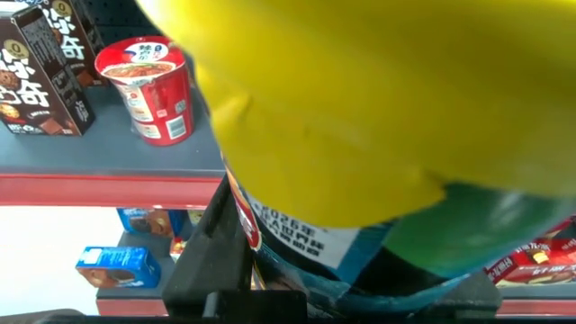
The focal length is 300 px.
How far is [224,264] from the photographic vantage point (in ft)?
0.236

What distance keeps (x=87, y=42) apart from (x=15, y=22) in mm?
134

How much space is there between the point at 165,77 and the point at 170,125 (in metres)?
0.066

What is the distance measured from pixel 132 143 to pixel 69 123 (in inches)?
3.05

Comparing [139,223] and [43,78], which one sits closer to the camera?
[43,78]

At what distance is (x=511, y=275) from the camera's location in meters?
0.647

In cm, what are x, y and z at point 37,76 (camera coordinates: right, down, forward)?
(-27.1, -9.8, 31.4)

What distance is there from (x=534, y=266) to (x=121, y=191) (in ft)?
2.591

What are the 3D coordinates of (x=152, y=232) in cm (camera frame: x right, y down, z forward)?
(-33.1, 16.2, 71.6)

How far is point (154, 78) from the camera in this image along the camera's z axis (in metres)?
0.291

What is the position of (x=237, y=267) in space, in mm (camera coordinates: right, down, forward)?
(-12, 25, 72)

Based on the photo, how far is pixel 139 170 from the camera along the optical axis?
1.123 feet

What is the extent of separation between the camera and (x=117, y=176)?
0.339m

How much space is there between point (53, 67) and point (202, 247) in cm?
36.8

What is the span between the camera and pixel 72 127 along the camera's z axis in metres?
0.364

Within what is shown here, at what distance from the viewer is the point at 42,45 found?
0.307m

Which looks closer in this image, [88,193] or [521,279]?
[88,193]

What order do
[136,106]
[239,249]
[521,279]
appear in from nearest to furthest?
1. [239,249]
2. [136,106]
3. [521,279]

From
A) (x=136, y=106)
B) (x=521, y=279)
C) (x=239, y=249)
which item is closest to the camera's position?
(x=239, y=249)

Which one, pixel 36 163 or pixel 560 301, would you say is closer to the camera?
pixel 36 163

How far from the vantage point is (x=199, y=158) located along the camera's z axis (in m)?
0.359

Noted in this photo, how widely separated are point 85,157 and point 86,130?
51mm

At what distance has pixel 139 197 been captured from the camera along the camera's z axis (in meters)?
0.347
